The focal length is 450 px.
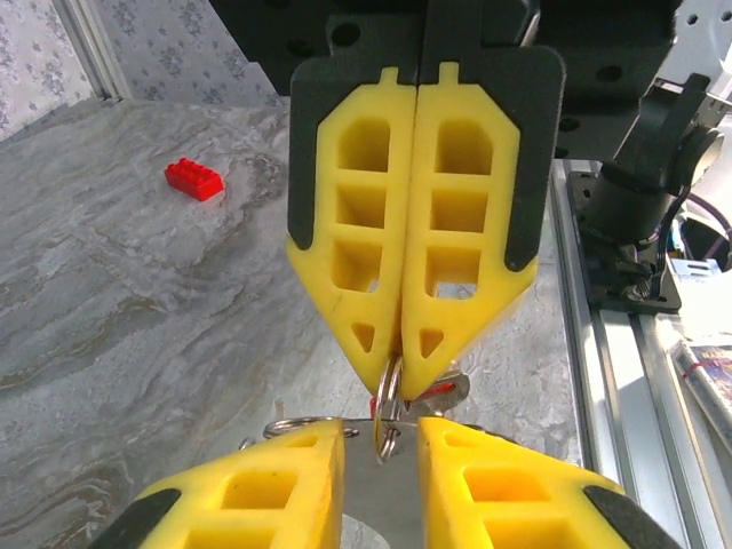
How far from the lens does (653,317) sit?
1.168ft

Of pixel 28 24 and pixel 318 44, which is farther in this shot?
pixel 28 24

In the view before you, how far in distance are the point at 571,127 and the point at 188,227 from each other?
1.367ft

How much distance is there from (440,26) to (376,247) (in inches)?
1.69

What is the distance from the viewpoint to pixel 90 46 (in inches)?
28.47

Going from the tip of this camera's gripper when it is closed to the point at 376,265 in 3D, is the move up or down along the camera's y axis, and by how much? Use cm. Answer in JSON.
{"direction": "up", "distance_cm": 3.7}

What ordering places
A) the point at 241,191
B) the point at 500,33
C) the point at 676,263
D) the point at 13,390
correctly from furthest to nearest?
the point at 241,191 > the point at 676,263 > the point at 13,390 > the point at 500,33

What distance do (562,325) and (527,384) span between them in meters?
0.066

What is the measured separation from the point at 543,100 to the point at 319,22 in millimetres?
53

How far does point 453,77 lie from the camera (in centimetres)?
8.3

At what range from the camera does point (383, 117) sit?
87 millimetres

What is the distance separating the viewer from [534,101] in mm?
80

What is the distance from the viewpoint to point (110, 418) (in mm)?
306

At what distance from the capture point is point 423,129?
8.5cm

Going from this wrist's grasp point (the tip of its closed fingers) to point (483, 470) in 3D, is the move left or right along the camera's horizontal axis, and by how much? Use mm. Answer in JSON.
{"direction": "right", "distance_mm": 16}

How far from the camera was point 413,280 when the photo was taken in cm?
8.9

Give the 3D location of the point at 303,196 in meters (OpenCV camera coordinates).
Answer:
(-0.014, -0.016, 0.092)

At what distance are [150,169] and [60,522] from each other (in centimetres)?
40.6

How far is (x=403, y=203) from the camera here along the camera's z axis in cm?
8.8

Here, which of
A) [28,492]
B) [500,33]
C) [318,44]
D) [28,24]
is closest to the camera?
[500,33]

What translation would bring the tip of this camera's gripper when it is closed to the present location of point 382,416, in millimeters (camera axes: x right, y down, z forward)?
(1, -4, 4)

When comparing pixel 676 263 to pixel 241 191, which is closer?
pixel 676 263

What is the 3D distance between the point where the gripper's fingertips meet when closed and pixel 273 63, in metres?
0.096

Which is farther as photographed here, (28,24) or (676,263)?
(28,24)

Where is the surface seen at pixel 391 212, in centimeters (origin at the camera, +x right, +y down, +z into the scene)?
(0.4, -1.2, 8.8)

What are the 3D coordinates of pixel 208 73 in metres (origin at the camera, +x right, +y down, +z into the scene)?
(-0.270, -0.334, 0.740)

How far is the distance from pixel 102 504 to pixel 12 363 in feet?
0.512
